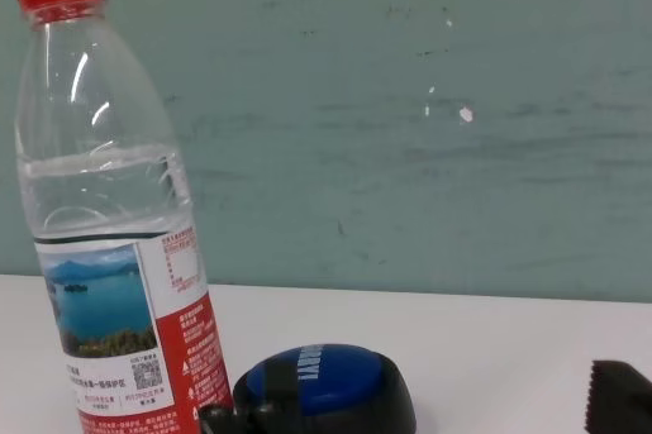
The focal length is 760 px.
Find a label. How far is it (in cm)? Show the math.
Pixel: (129, 301)
Endpoints: (66, 354), (214, 320)
Size in pixels = √((214 − 66)² + (354 − 320)²) = 152 px
Actual size ≈ 5.9 cm
Depth = focal length × actual size ÷ size in pixels = 760 × 5.9 ÷ 152 = 29.5 cm
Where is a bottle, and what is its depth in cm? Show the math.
Pixel: (99, 162)
Endpoints: (39, 257), (191, 217)
Size in pixels = √((191 − 39)² + (257 − 217)²) = 157 px
Actual size ≈ 5.9 cm
Depth = focal length × actual size ÷ size in pixels = 760 × 5.9 ÷ 157 = 28.6 cm
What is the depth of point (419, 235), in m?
0.54
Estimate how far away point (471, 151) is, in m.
0.50
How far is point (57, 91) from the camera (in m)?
0.28
